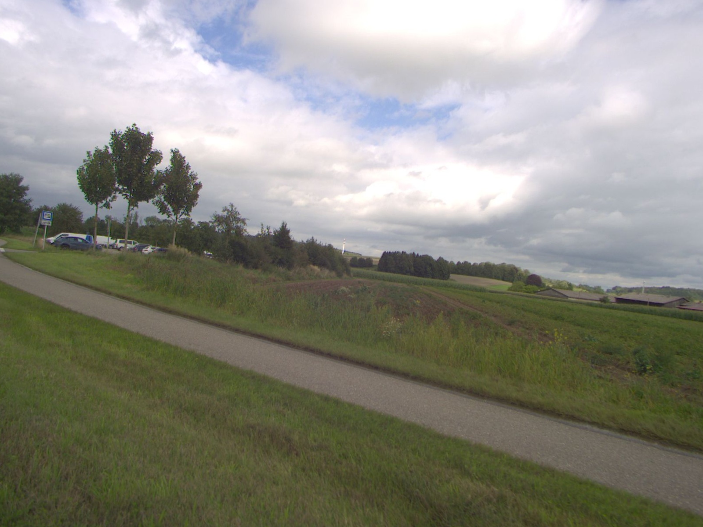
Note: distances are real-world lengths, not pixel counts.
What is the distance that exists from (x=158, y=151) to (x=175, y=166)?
23.1 ft

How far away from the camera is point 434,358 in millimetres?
8874

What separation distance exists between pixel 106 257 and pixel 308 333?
21.3 meters

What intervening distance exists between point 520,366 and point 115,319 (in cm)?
850

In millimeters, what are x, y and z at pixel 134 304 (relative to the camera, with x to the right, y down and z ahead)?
(-6360, 1147, 12419)

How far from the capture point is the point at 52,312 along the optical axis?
8.85m

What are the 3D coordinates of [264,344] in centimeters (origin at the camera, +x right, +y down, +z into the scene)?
(-181, 162, 887)

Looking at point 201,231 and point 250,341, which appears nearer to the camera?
point 250,341

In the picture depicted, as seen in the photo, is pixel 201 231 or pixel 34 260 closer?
pixel 34 260

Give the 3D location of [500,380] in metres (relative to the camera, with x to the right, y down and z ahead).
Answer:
(2.65, 2.00, 7.78)

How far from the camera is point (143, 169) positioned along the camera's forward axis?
74.7 ft

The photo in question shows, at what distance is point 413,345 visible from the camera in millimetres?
9282

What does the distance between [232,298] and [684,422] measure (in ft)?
35.3

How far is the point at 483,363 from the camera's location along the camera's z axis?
8.35 meters

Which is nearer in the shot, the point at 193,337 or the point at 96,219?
the point at 193,337

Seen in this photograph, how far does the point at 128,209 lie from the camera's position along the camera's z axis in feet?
75.0

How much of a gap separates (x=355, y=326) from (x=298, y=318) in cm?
172

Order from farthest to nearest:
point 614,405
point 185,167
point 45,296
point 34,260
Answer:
point 185,167 > point 34,260 > point 45,296 > point 614,405

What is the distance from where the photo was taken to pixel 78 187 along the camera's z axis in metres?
27.4

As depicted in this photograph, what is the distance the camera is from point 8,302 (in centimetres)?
939

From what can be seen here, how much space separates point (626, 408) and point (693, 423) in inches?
32.6

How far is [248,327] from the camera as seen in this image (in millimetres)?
10207

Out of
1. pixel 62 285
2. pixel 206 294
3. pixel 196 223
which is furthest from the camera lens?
pixel 196 223
